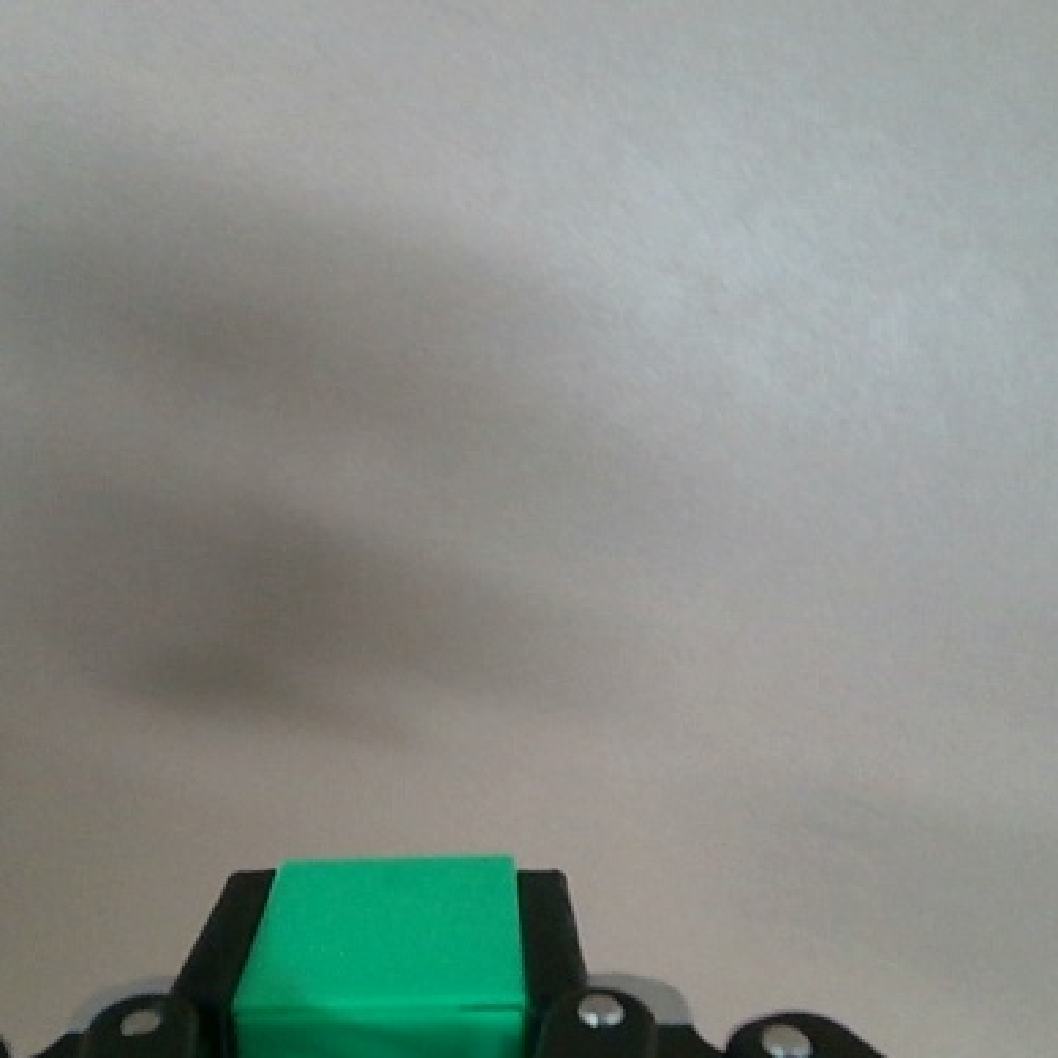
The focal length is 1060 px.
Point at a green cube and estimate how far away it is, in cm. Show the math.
Pixel: (384, 985)
Edge pixels: (237, 1024), (523, 1024)
Size in the image = 523 - 237 = 286 px
Actual size ≈ 3.2 cm
Distance = focal length * actual size / size in the image = 1060 * 3.2 / 286 = 11.9 cm
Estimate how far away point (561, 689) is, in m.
0.281
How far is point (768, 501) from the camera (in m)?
0.266
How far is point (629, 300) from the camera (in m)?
0.255
